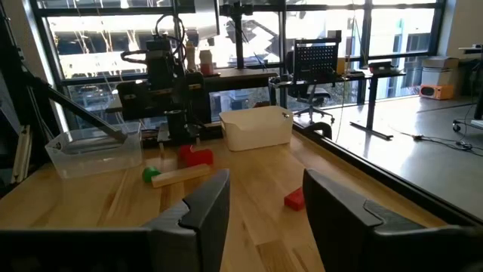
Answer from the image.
1. Is the wood block @ (176, 176) less than 23 inches from where the fingers end? (yes/no)
Yes
2. Along the approach vector, what's the offset from the TCP to the red block @ (294, 200), in inches? Reply in plain English.
The red block @ (294, 200): 9.8 inches.
3. State the up/down offset of the red block @ (294, 200) from the gripper's pointing line in the tool frame. I need it in inches. Reply in plain English.
I'd say 7.4 inches down.
4. Which side would I find the red block @ (294, 200) on relative to my fingers, left or right? Reply in plain English.
Right, that's it.
